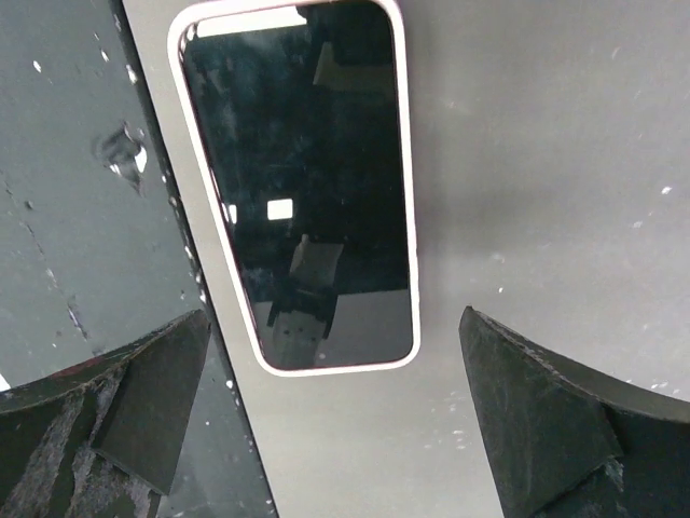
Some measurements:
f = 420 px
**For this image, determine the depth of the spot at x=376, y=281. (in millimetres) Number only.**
175

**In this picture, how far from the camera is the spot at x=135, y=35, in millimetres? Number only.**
142

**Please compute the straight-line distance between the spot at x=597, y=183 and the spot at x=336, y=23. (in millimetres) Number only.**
114

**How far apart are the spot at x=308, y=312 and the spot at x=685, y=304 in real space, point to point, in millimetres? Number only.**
168

